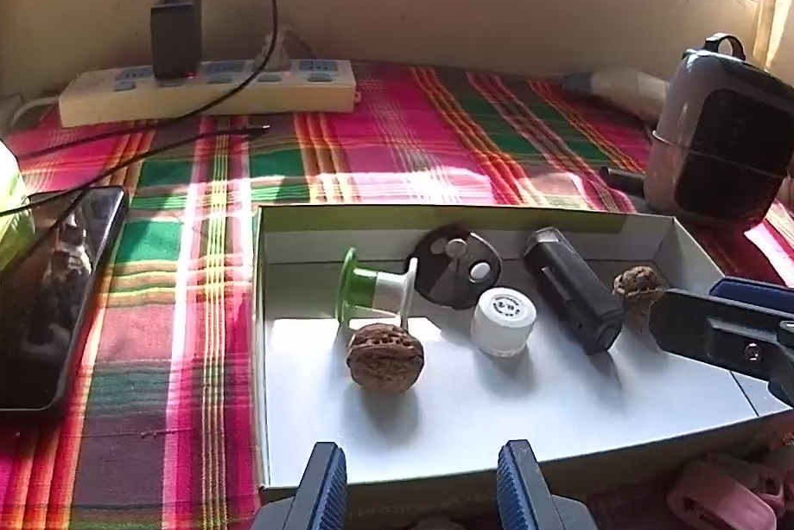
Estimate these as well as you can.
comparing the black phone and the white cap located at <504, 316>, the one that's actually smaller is the white cap.
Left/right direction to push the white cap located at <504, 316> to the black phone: left.
